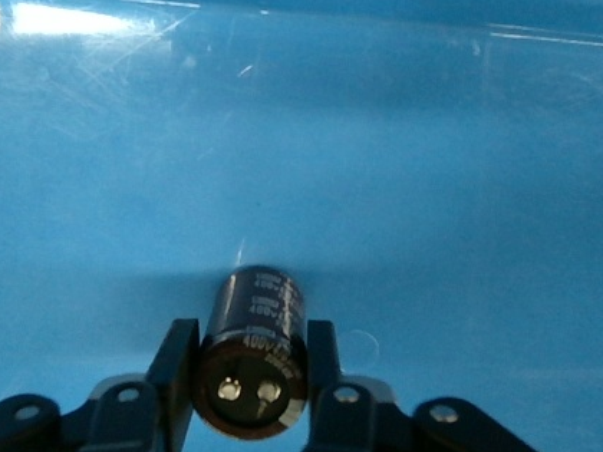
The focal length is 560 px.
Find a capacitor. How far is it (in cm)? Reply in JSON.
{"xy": [250, 373], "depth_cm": 13.6}
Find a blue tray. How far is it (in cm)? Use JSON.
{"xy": [104, 99], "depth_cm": 17.0}
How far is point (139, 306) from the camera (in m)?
0.186
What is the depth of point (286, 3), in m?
0.160
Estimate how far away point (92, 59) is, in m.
0.168
